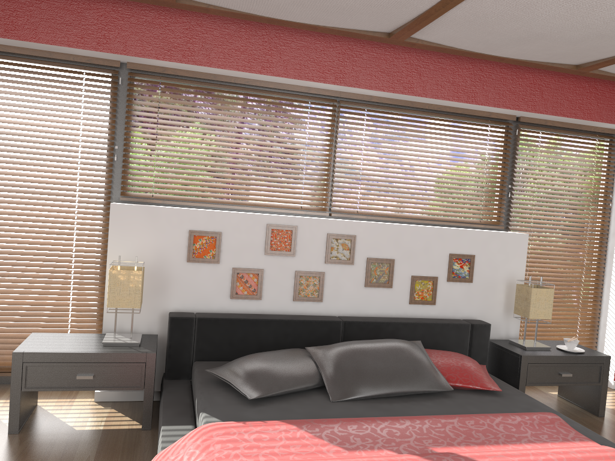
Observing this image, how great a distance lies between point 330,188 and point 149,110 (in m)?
1.33

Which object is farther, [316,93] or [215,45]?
[316,93]

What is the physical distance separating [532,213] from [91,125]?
10.8 ft

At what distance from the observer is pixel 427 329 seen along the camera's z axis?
3542 millimetres

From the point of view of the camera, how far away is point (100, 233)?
3.44 metres

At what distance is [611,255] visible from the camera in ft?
14.5

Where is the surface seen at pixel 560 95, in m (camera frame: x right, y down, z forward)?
(1.90, -1.02, 4.01)

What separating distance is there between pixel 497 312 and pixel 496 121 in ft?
4.79

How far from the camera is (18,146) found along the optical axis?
3.27m

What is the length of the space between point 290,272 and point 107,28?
1.87 metres

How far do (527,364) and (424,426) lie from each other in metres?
1.43

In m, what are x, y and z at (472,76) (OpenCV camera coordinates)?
(1.18, -1.11, 3.82)

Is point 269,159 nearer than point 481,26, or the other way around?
point 481,26

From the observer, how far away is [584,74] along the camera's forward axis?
3773mm

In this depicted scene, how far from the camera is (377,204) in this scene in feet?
12.8

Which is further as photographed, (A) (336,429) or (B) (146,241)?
(B) (146,241)

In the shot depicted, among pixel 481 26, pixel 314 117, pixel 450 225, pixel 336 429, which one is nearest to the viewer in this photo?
pixel 336 429

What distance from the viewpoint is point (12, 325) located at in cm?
333

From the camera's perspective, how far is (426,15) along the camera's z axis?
2900 millimetres

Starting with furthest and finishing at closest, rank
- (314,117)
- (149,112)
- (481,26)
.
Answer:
(314,117), (149,112), (481,26)

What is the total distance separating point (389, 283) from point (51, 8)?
270cm

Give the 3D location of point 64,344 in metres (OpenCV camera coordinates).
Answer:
(-1.31, 0.62, 2.88)

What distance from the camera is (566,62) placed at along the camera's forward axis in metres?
3.60
